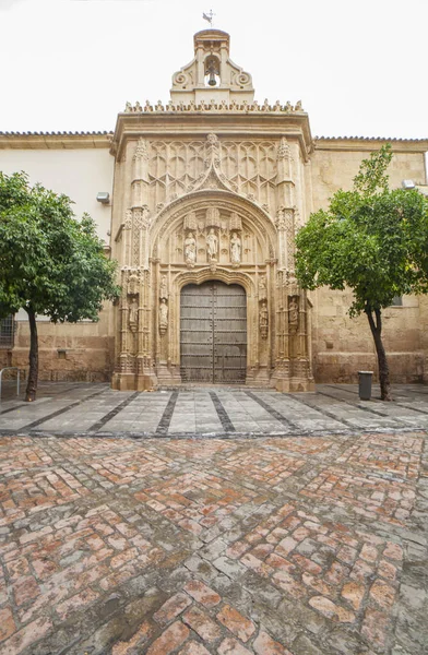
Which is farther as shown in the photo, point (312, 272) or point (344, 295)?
point (344, 295)

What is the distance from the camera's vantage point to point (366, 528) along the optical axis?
251 cm

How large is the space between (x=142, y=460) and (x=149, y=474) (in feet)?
1.63

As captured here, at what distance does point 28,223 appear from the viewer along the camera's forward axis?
7.00 m

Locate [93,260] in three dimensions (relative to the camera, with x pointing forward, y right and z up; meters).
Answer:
(8.93, -3.52, 1.96)

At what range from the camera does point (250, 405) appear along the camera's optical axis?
26.1 ft

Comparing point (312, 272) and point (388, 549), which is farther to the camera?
point (312, 272)

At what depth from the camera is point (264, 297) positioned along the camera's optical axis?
12000 mm

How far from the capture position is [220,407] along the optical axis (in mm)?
7625

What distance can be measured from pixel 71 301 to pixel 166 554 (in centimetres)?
770

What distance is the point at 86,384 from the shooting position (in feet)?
40.2

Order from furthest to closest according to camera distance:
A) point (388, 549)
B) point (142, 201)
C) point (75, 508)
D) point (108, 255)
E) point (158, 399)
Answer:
point (108, 255) > point (142, 201) > point (158, 399) > point (75, 508) > point (388, 549)

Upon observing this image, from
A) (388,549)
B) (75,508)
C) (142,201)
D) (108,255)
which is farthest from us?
(108,255)

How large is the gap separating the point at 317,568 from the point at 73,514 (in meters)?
2.02

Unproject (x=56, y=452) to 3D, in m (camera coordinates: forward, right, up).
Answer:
(4.30, -2.22, -1.76)

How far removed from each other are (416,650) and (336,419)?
5177mm

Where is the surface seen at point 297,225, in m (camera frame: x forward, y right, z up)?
(11.72, 3.20, 3.91)

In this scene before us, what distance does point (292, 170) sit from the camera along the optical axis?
1209 centimetres

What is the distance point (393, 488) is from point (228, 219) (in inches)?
444

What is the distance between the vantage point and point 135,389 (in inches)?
421

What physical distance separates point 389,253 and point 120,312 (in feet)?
28.8

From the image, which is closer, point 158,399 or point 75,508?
point 75,508

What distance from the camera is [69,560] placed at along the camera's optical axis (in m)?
2.11
